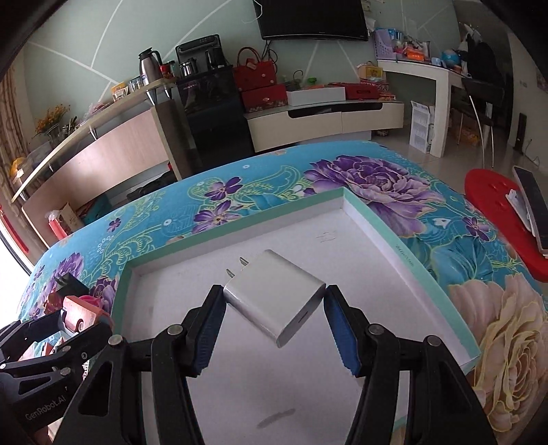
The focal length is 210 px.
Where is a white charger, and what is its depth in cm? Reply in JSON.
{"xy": [273, 292], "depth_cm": 10.6}
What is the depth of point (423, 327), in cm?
12.9
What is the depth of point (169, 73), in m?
0.95
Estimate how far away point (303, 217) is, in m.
0.25
